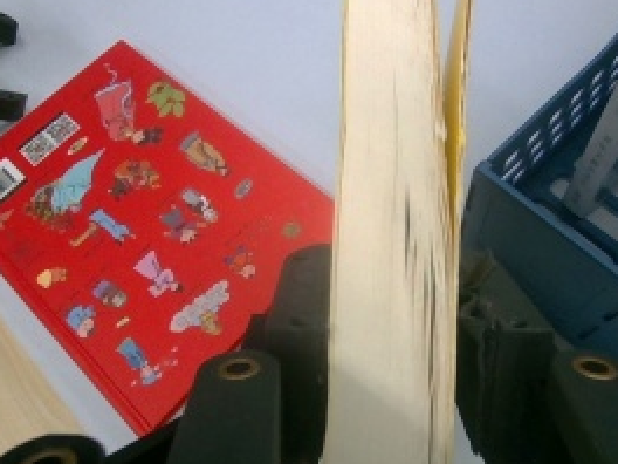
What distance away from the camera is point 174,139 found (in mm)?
359

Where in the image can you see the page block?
(394, 261)

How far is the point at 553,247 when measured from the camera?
0.22 m

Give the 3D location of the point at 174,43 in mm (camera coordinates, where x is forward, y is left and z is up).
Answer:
(412, 105, 148)

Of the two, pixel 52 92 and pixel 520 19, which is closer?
pixel 520 19

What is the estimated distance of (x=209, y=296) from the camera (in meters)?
0.31

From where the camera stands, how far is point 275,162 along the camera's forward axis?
1.110ft

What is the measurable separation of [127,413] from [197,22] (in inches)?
11.81

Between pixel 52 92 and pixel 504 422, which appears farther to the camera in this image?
pixel 52 92

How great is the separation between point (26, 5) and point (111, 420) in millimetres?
370

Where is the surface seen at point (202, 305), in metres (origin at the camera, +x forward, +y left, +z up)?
(0.304, 0.063, -0.044)

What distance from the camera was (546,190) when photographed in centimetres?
30.7

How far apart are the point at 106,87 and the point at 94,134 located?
0.04 metres

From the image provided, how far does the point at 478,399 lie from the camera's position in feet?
0.25

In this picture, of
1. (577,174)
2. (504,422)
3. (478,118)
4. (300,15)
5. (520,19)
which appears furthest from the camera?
(300,15)

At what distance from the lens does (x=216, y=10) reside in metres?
0.42

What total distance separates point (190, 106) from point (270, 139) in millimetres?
63

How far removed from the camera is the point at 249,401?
2.45 inches
